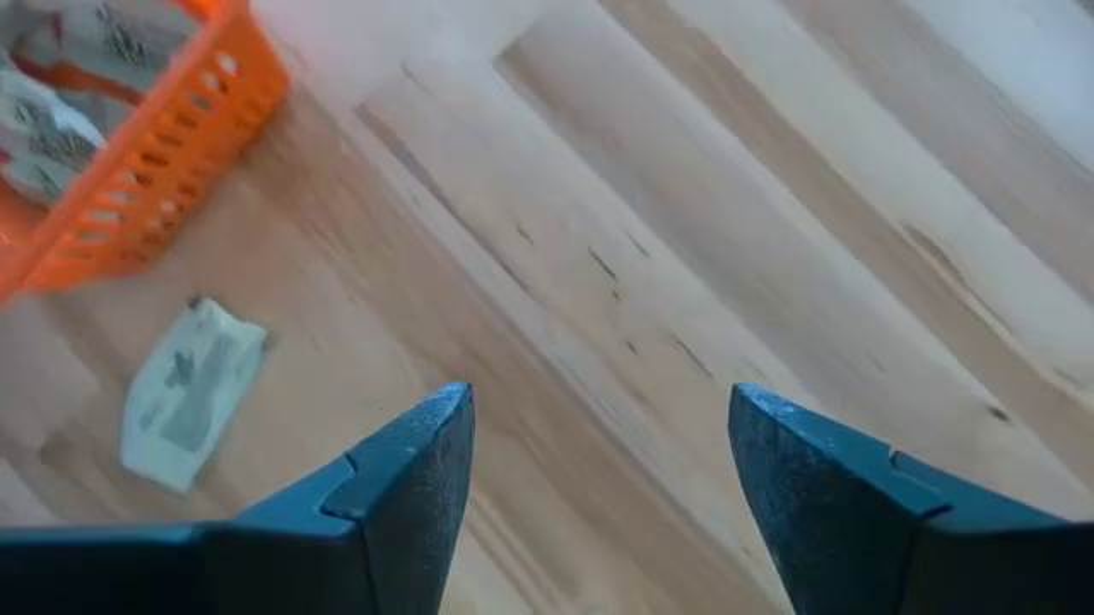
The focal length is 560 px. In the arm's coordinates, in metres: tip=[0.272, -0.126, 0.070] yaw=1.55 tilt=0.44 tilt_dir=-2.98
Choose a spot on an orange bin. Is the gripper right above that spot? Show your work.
Orange bin: pixel (77, 241)
Where the gripper would land: (607, 381)
Error right in the picture ≈ -0.145 m
Error up in the picture ≈ 0.039 m
Picture right, in the arm's axes = (cos(yaw), sin(yaw)) = (cos(1.55), sin(1.55)) = (0.021, 1.000)
Picture up, in the arm's axes = (-sin(yaw), cos(yaw)) = (-1.000, 0.021)
Move = error right · picture right + error up · picture up = -0.145 · (0.021, 1.000) + 0.039 · (-1.000, 0.021) = (-0.042, -0.144) m
Goal = tip + move = (0.272, -0.126) + (-0.042, -0.144) = (0.230, -0.270) m
Distance to move = √((-0.042)² + (-0.144)²) = 0.150 m
Lined up (within 0.02 m)? 0.150 ≥ 0.02, so no
